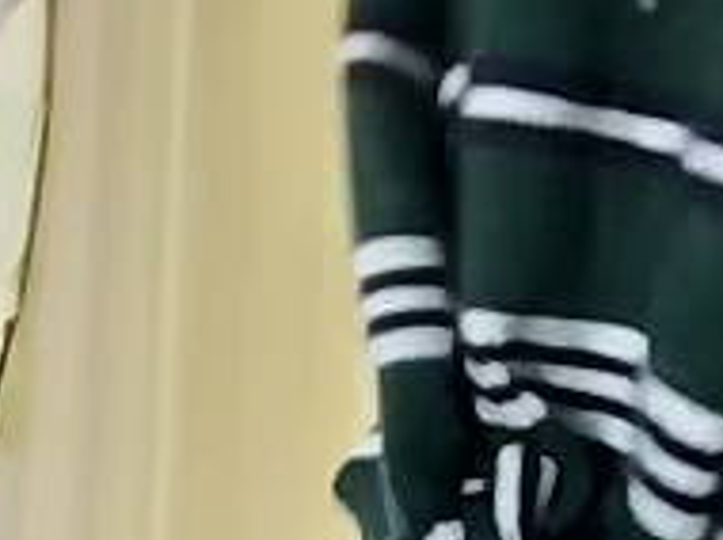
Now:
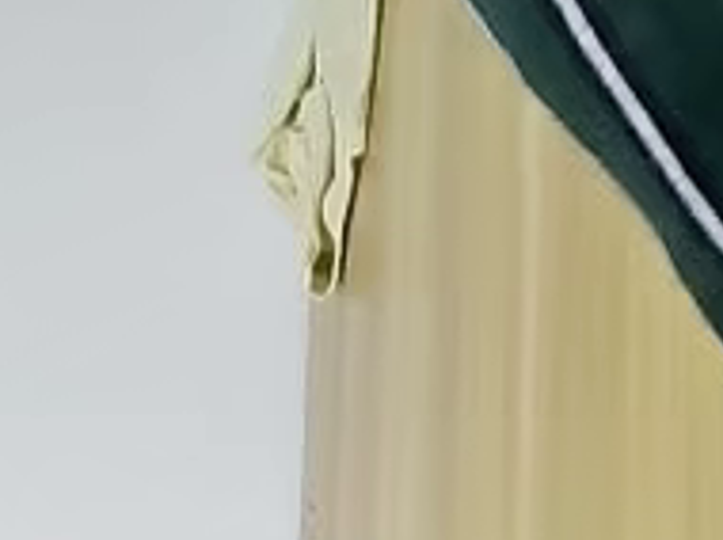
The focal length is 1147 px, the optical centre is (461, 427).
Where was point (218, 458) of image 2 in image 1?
out of view
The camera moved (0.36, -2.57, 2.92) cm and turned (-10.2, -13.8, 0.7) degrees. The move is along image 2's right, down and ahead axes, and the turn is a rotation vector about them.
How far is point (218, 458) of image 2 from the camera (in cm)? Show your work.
Match in image 1: out of view, so can't triangulate
Depth ≈ 60.1 cm
